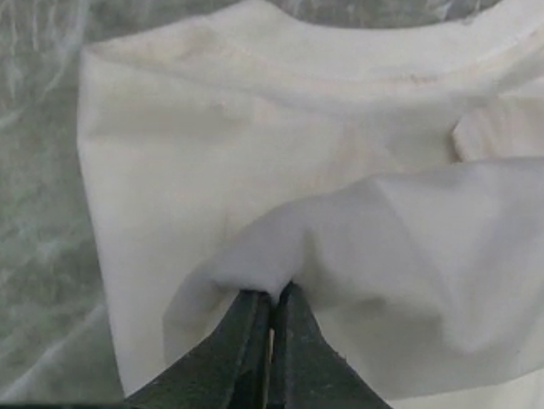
In this image, the depth of the spot at (464,372) is roughly seventeen centimetres.
In this image, the depth of the spot at (292,123) is roughly twenty-five centimetres.
In this image, the depth of the cream t-shirt @ (491,250) is roughly seventeen centimetres.
In this image, the depth of the spot at (300,0) is roughly twenty-six centimetres.
In this image, the depth of the spot at (519,124) is roughly twenty-eight centimetres.
In this image, the depth of the spot at (412,280) is roughly sixteen centimetres.
The actual distance between the cream t-shirt @ (491,250) and the spot at (300,0) is close to fourteen centimetres.
The distance from the camera to the spot at (235,72) is twenty-four centimetres.
